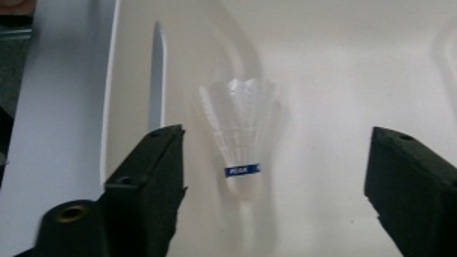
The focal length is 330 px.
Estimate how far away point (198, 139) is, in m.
0.221
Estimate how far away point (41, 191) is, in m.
0.259
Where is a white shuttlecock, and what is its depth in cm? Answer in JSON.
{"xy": [238, 99], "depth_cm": 22.8}
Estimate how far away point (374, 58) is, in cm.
28.2
